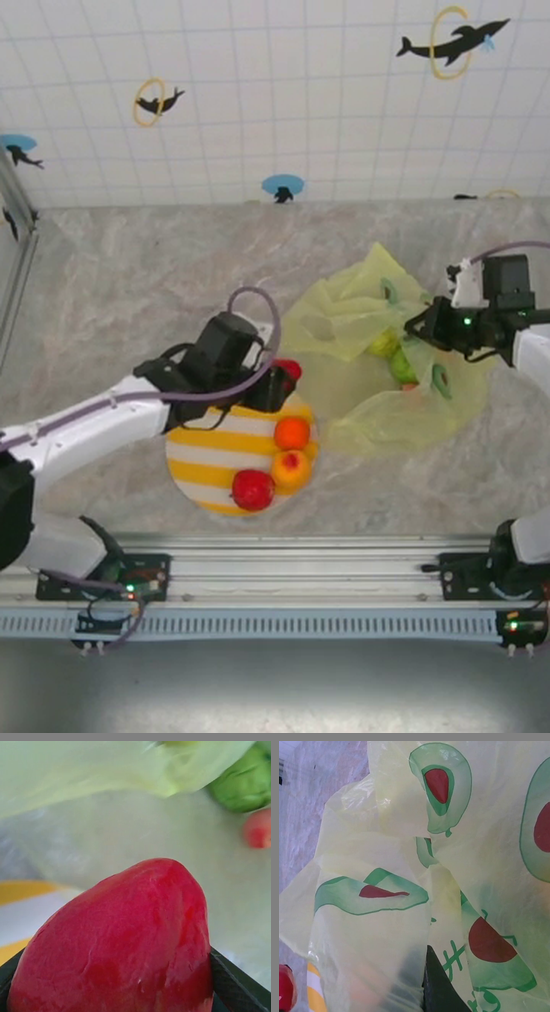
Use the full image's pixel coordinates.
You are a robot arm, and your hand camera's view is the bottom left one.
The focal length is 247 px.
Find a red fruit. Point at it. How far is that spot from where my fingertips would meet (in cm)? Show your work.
Where the fingertips would meet: at (116, 956), depth ≈ 9.6 cm
Red fruit: at (114, 939), depth ≈ 6.8 cm
Ahead = object depth − fingertip depth = 6.8 − 9.6 = -2.8 cm
Right of the fingertips ≈ -0.1 cm
Down from the fingertips ≈ -1.4 cm
Distance = √(ahead² + right² + down²) = √((-2.8)² + (-0.1)² + (-1.4)²) = 3.1 cm
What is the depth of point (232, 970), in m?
0.070
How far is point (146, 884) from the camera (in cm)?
8.3
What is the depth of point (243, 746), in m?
0.151
